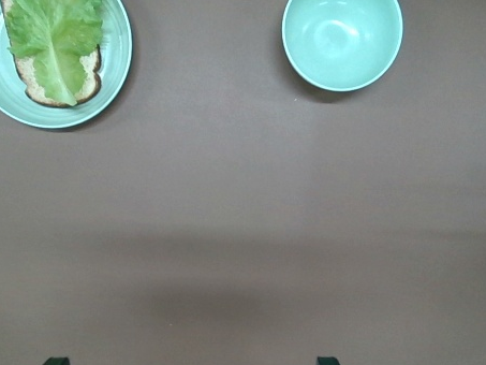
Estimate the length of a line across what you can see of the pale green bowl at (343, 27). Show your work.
Actual size: about 13.6 cm
Opposite edges: (281, 29), (403, 29)
Apparent size = 403 - 281 = 122 px
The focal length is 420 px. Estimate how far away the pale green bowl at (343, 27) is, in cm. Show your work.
Depth = focal length * actual size / apparent size = 420 * 13.6 / 122 = 46.8 cm
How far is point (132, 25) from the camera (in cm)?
51.1
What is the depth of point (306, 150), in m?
0.53
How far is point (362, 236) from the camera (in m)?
0.54
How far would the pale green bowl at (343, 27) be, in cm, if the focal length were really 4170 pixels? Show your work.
Depth = focal length * actual size / apparent size = 4170 * 13.6 / 122 = 464.9 cm
